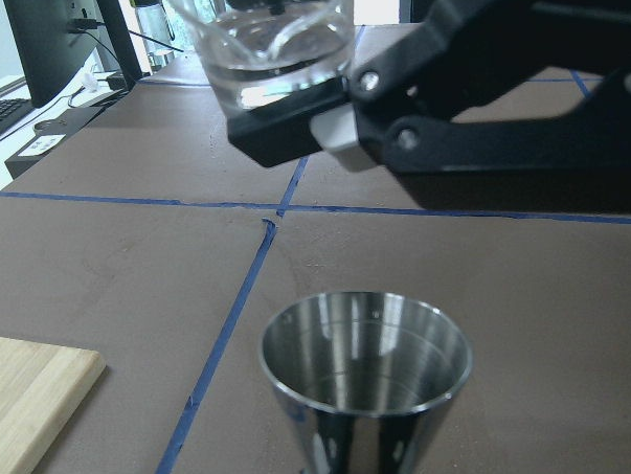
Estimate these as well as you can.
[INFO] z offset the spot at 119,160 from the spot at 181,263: 200 mm
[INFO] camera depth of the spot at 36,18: 788 mm
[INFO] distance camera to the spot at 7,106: 1184 mm
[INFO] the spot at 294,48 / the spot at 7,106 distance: 1316 mm
